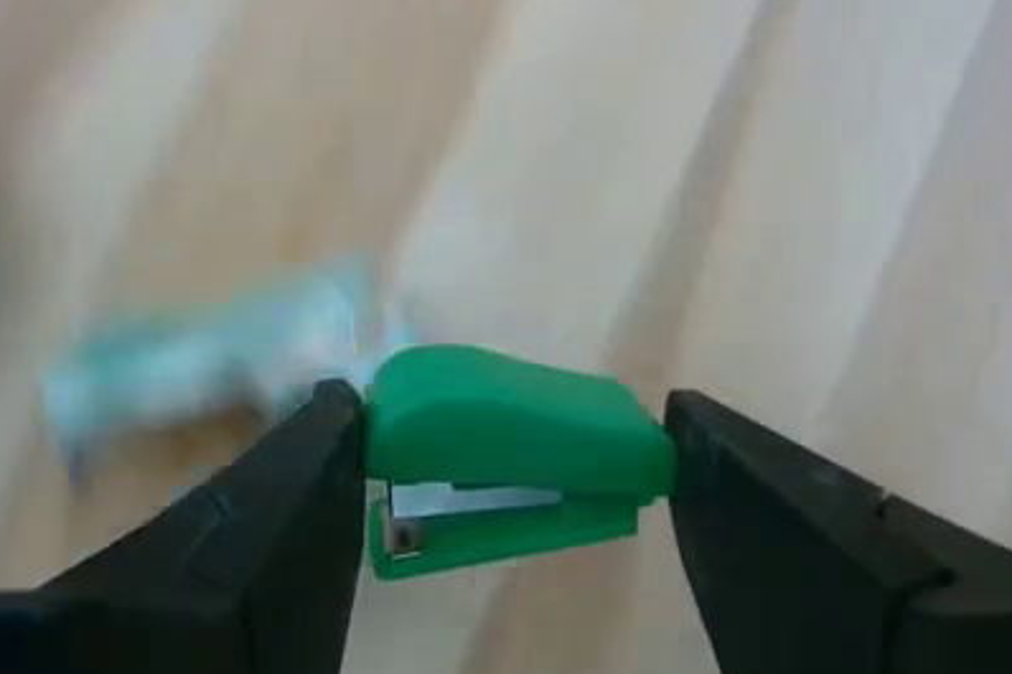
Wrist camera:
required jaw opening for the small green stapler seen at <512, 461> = 1.0 in.
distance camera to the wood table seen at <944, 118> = 8.7 in.
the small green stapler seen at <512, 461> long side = 1.5 in.
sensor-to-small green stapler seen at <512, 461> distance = 3.9 in.
